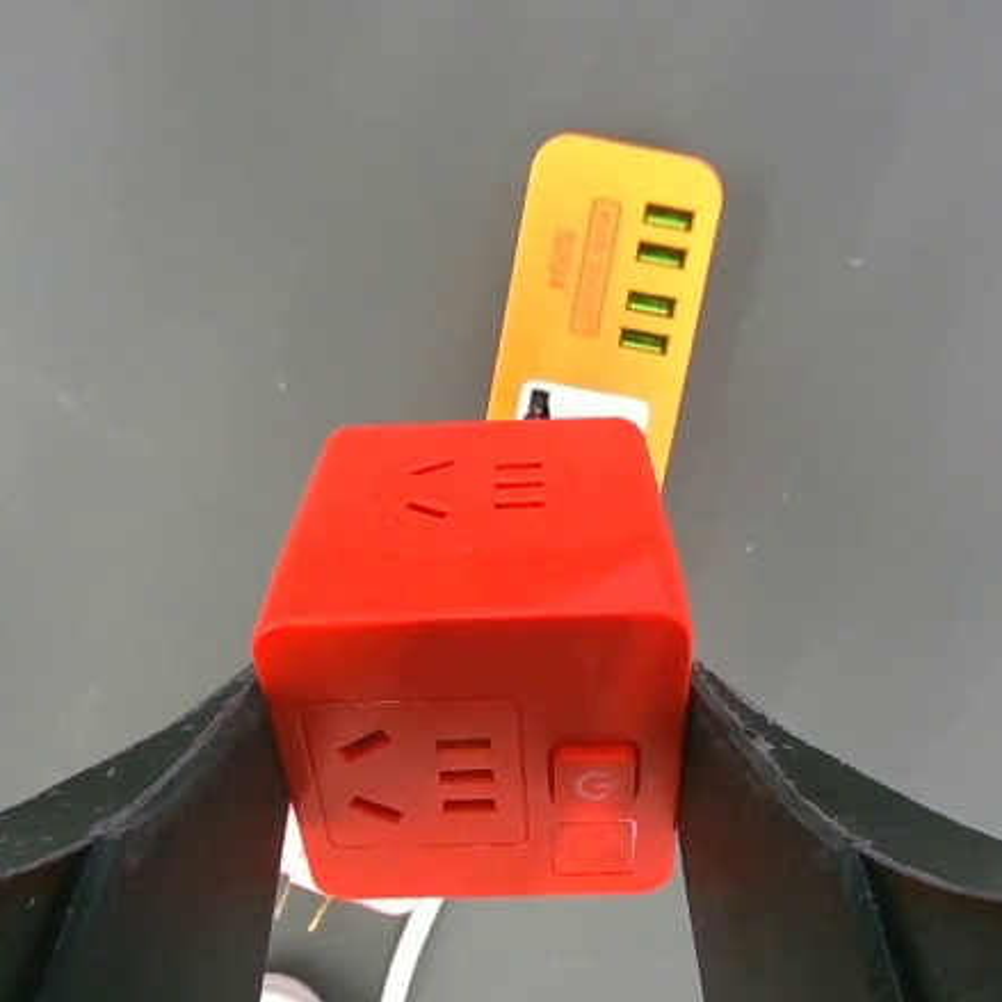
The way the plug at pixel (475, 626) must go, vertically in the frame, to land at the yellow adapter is up.
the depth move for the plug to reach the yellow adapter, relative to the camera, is farther
